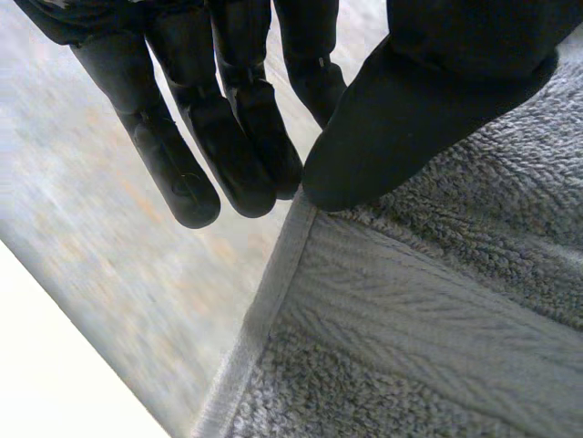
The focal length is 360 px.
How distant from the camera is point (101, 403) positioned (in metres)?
0.53

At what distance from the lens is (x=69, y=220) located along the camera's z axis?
2.031 feet

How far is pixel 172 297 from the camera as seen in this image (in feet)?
1.99

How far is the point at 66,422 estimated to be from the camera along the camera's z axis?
0.52 meters

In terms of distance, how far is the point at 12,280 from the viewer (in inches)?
22.62

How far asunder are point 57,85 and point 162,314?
45.4 cm

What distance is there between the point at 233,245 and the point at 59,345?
1.020 ft

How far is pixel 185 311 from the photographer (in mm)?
603

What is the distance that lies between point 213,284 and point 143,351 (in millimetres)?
161

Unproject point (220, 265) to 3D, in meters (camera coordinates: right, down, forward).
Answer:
(-0.122, 0.073, 0.612)

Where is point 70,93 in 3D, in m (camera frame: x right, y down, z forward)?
(-0.401, -0.232, 0.640)

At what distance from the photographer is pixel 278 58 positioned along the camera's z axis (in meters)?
0.66

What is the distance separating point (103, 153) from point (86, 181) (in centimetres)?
5.7

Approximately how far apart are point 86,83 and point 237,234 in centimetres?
39.1

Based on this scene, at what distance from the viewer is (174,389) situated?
58.9 cm

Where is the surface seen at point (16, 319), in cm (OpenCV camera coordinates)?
(-43.5, 15.4, 55.9)

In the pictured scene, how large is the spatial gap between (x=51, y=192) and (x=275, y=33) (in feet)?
1.63

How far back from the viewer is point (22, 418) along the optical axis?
0.52m
